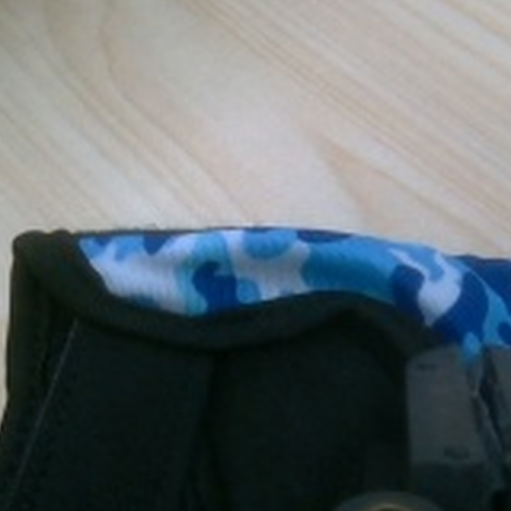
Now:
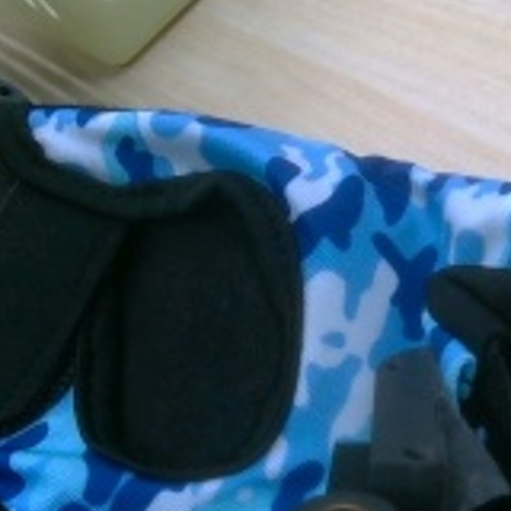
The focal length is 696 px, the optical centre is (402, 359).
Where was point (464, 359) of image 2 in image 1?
moved
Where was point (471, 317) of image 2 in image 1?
moved
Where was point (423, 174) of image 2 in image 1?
moved
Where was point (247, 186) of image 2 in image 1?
moved
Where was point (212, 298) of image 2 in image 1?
moved
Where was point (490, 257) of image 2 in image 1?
moved
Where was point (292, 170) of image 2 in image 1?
moved
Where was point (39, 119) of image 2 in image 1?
moved
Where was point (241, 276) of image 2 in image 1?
moved
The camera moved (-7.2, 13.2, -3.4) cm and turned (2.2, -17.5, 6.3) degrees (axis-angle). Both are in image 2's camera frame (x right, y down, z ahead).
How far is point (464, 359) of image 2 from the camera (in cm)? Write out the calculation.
Match in image 1: it moved, so can't triangulate
Depth by eye: about 9.3 cm
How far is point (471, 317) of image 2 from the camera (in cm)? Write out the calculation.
Match in image 1: it moved, so can't triangulate
Depth by eye: about 9.3 cm
